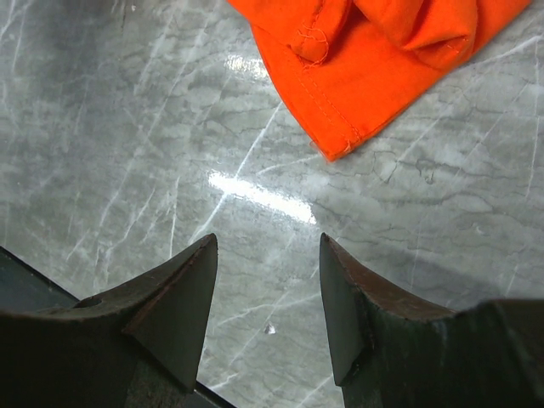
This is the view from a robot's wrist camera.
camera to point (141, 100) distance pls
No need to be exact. approximately 10in
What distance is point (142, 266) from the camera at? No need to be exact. approximately 10in
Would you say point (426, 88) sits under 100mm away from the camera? no
